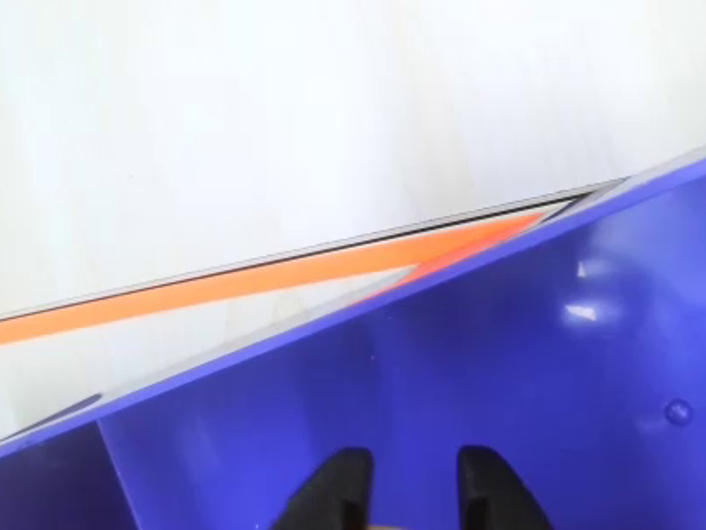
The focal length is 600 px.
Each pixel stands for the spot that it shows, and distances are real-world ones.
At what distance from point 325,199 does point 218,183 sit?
3.6 centimetres

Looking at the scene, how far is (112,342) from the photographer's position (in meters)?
0.199

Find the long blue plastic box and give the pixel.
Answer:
[654, 351]

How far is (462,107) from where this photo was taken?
0.573 ft

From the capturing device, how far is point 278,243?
0.184 meters

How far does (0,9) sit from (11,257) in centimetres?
9.1

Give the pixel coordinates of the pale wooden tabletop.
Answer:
(183, 37)

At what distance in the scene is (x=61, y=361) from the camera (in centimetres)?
20.3

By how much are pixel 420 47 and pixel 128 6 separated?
10.3cm

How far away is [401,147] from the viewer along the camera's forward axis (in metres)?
0.178

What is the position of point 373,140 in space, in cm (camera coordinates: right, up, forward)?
(0.6, 3.7, 18.0)

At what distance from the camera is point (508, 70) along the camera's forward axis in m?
0.173

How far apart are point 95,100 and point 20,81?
3.4cm

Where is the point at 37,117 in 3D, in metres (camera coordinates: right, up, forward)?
(-0.112, 0.052, 0.215)

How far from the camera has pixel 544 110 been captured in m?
0.169

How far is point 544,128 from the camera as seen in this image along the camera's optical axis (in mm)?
169
